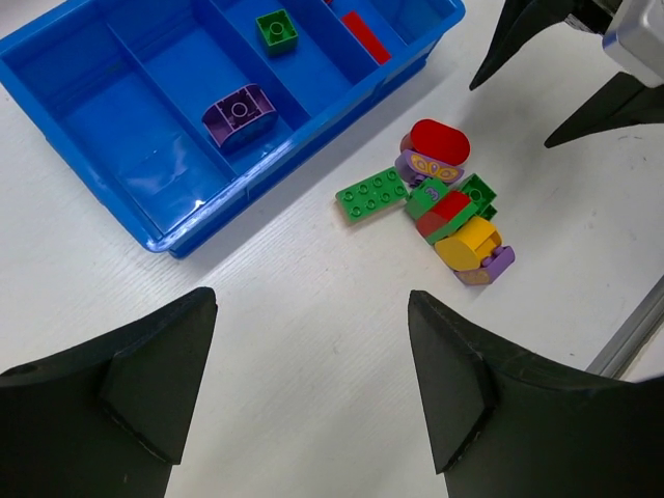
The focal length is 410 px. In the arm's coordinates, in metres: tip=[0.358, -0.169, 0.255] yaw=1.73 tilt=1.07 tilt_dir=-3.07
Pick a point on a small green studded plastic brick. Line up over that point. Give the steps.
Small green studded plastic brick: at (381, 191)
Spot straight below the gripper: (277, 314)
Error right in the picture ≈ 0.093 m
Error up in the picture ≈ 0.116 m
Picture right, in the arm's axes = (cos(yaw), sin(yaw)) = (cos(1.73), sin(1.73)) = (-0.159, 0.987)
Picture up, in the arm's axes = (-sin(yaw), cos(yaw)) = (-0.987, -0.159)
Move = error right * picture right + error up * picture up = 0.093 * (-0.159, 0.987) + 0.116 * (-0.987, -0.159) = (-0.129, 0.073) m
Goal = tip + move = (0.358, -0.169) + (-0.129, 0.073) = (0.229, -0.096) m
Distance to move = sqrt((-0.129)^2 + 0.073^2) = 0.148 m
Lined up before moving (within 0.02 m)? 0.148 >= 0.02, so no
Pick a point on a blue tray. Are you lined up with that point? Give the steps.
Blue tray: at (118, 78)
Spot straight below the gripper: (277, 314)
Error right in the picture ≈ -0.159 m
Error up in the picture ≈ 0.220 m
Picture right, in the arm's axes = (cos(yaw), sin(yaw)) = (cos(1.73), sin(1.73)) = (-0.159, 0.987)
Picture up, in the arm's axes = (-sin(yaw), cos(yaw)) = (-0.987, -0.159)
Move = error right * picture right + error up * picture up = -0.159 * (-0.159, 0.987) + 0.220 * (-0.987, -0.159) = (-0.192, -0.192) m
Goal = tip + move = (0.358, -0.169) + (-0.192, -0.192) = (0.166, -0.361) m
Distance to move = sqrt((-0.192)^2 + (-0.192)^2) = 0.272 m
Lined up (within 0.02 m)? 0.272 >= 0.02, so no
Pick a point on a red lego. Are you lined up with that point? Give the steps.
Red lego: at (351, 20)
Spot straight below the gripper: (277, 314)
Error right in the picture ≈ 0.061 m
Error up in the picture ≈ 0.288 m
Picture right, in the arm's axes = (cos(yaw), sin(yaw)) = (cos(1.73), sin(1.73)) = (-0.159, 0.987)
Picture up, in the arm's axes = (-sin(yaw), cos(yaw)) = (-0.987, -0.159)
Move = error right * picture right + error up * picture up = 0.061 * (-0.159, 0.987) + 0.288 * (-0.987, -0.159) = (-0.294, 0.014) m
Goal = tip + move = (0.358, -0.169) + (-0.294, 0.014) = (0.064, -0.155) m
Distance to move = sqrt((-0.294)^2 + 0.014^2) = 0.294 m
Lined up (within 0.02 m)? 0.294 >= 0.02, so no
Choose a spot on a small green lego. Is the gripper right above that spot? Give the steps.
Small green lego: at (473, 187)
Spot straight below the gripper: (277, 314)
Error right in the picture ≈ 0.186 m
Error up in the picture ≈ 0.125 m
Picture right, in the arm's axes = (cos(yaw), sin(yaw)) = (cos(1.73), sin(1.73)) = (-0.159, 0.987)
Picture up, in the arm's axes = (-sin(yaw), cos(yaw)) = (-0.987, -0.159)
Move = error right * picture right + error up * picture up = 0.186 * (-0.159, 0.987) + 0.125 * (-0.987, -0.159) = (-0.153, 0.164) m
Goal = tip + move = (0.358, -0.169) + (-0.153, 0.164) = (0.205, -0.005) m
Distance to move = sqrt((-0.153)^2 + 0.164^2) = 0.224 m
Lined up (within 0.02 m)? 0.224 >= 0.02, so no
